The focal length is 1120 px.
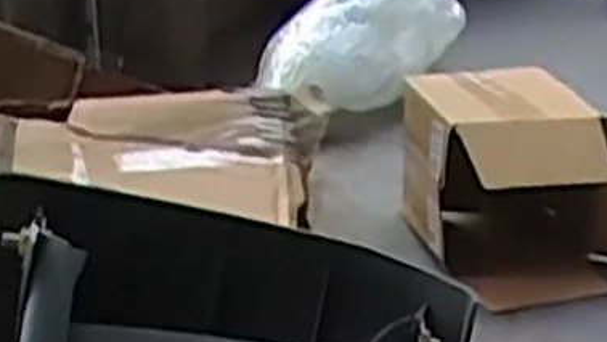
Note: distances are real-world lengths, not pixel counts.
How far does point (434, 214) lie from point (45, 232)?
0.498 m

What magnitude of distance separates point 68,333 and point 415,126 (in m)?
0.530

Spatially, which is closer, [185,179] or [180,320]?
[180,320]

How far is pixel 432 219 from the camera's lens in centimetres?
101.4

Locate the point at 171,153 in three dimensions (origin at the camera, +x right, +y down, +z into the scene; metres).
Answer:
(-0.087, -0.012, 0.742)

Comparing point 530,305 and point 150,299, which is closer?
point 150,299

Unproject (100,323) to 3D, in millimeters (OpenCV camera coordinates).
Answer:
(-104, 79, 582)

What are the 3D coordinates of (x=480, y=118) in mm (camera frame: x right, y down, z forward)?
(158, -47, 991)

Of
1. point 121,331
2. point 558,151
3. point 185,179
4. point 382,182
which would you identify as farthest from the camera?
point 382,182

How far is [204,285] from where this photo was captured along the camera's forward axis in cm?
59.5

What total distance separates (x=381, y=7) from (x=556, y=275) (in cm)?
41.4

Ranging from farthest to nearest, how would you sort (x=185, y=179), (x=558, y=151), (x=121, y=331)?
1. (x=558, y=151)
2. (x=185, y=179)
3. (x=121, y=331)

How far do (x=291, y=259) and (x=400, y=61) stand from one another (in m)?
0.728

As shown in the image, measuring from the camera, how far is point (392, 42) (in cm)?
130.7

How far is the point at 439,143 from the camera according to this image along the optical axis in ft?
3.220

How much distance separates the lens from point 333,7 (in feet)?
4.182

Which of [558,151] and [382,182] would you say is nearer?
[558,151]

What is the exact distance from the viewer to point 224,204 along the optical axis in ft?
2.444

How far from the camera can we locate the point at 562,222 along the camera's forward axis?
1020mm

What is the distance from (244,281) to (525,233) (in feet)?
1.650

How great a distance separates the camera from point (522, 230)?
1039 mm

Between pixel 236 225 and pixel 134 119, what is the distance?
0.535 feet

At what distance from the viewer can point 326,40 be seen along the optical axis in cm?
123.4
